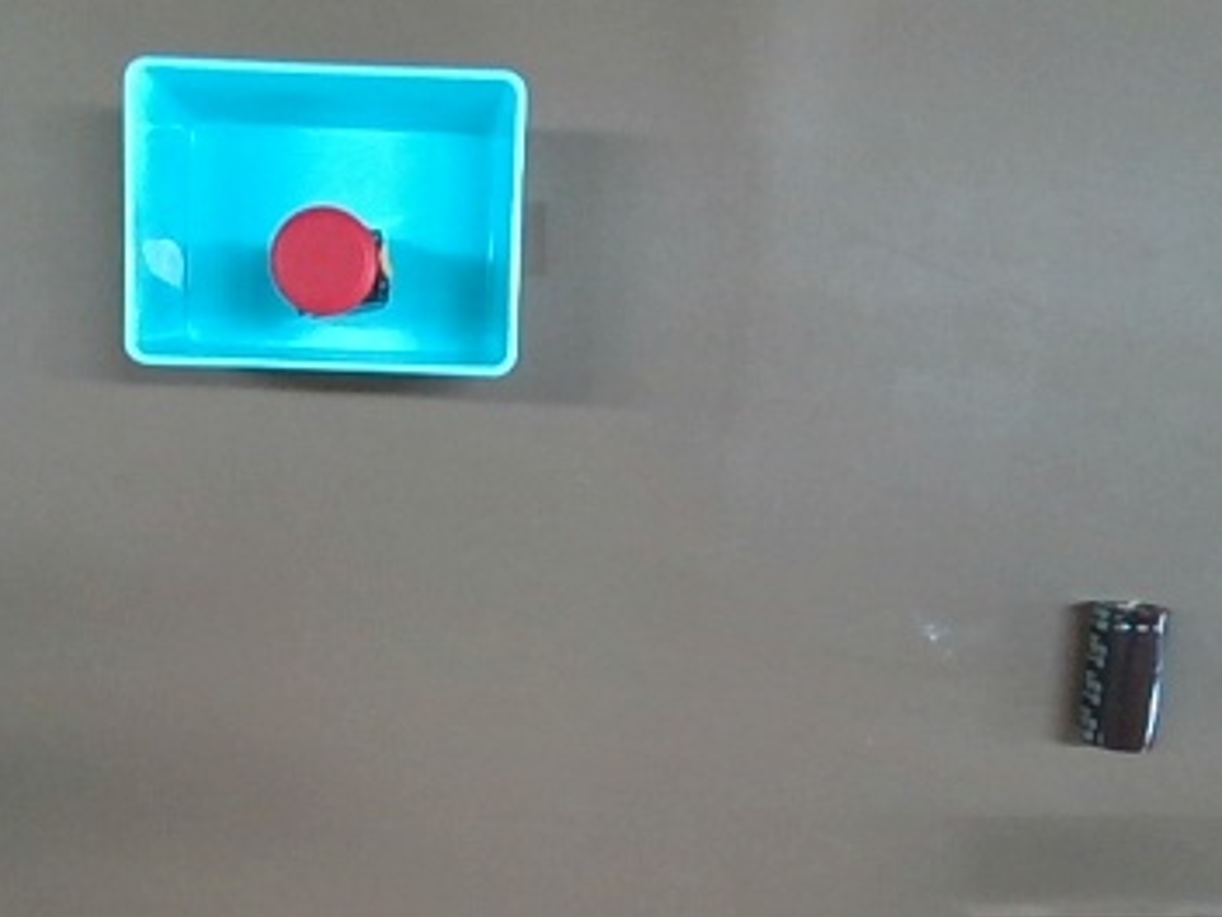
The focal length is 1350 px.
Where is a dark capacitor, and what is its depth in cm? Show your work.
Pixel: (1126, 630)
Edge pixels: (1115, 747), (1125, 602)
Span in pixels = √((1125 − 1115)² + (747 − 602)²) = 145 px
Real span ≈ 6.1 cm
Depth = focal length × real span ÷ span in pixels = 1350 × 6.1 ÷ 145 = 56.8 cm
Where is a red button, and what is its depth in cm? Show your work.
Pixel: (324, 248)
Edge pixels: (272, 260), (380, 260)
Span in pixels = 380 − 272 = 108 px
Real span ≈ 3.8 cm
Depth = focal length × real span ÷ span in pixels = 1350 × 3.8 ÷ 108 = 47.5 cm
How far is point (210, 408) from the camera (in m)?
0.565
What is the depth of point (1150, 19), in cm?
54.4
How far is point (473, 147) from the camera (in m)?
0.549
